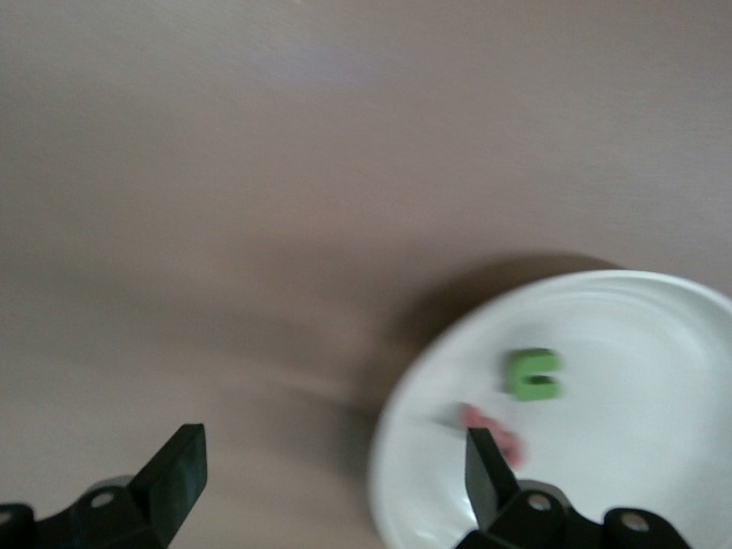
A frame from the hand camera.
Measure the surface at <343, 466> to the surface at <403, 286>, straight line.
4.1 in
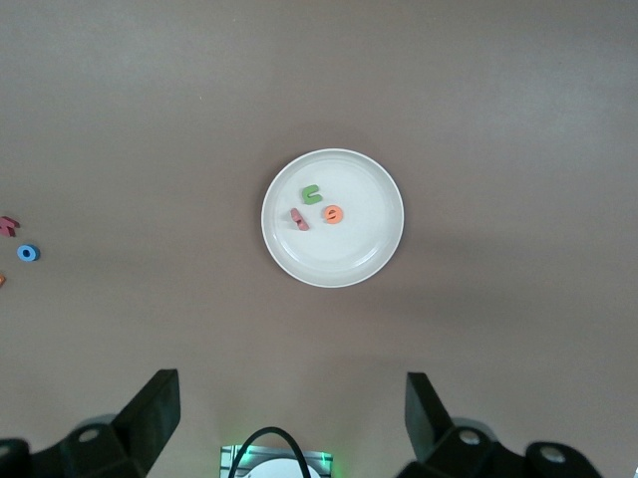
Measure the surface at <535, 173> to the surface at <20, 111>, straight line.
28.0 in
